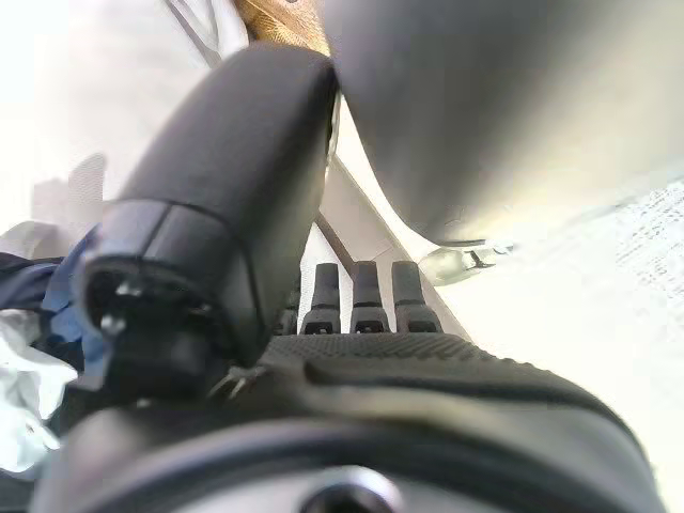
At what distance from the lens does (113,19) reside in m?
0.372

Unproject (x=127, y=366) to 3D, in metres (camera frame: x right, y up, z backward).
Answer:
(-0.031, -0.018, -0.053)

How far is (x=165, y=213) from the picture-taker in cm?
5.5

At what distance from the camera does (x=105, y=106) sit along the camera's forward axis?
0.346 m

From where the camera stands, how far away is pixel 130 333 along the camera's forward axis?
2.15 inches

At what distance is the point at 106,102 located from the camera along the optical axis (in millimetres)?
347

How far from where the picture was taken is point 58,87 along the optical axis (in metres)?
0.342

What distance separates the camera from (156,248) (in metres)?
0.052

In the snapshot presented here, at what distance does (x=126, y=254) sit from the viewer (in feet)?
0.169

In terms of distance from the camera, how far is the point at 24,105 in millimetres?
332
